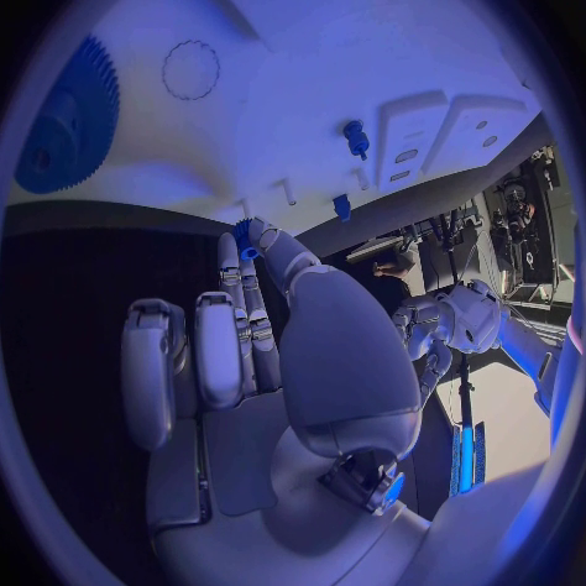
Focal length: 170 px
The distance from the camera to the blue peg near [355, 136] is 8.8 cm.
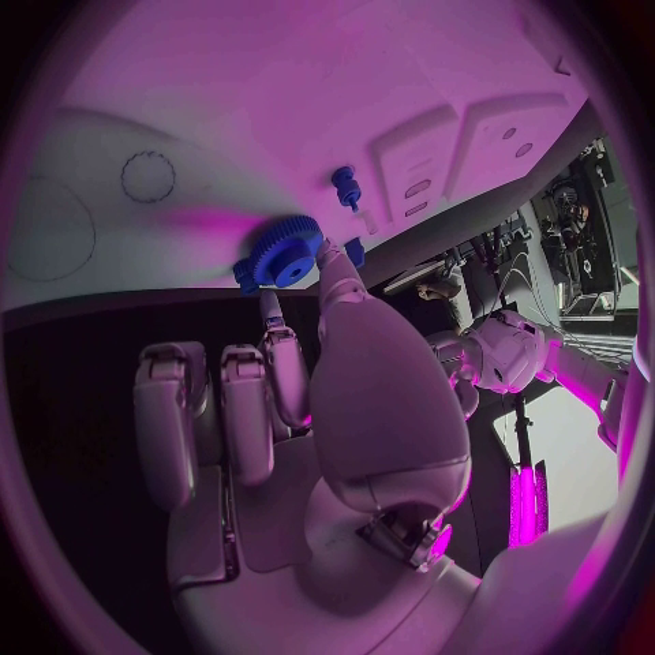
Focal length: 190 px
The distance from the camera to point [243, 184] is 7.6 cm.
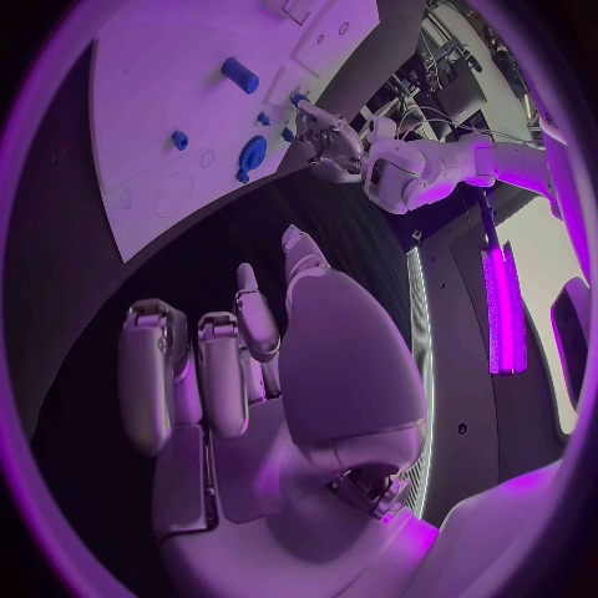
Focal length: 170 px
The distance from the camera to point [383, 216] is 241.4 cm.
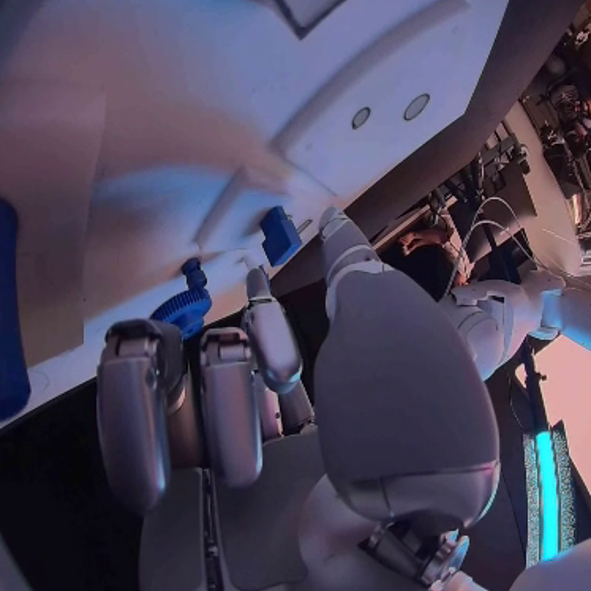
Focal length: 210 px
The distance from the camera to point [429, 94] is 9.6 cm.
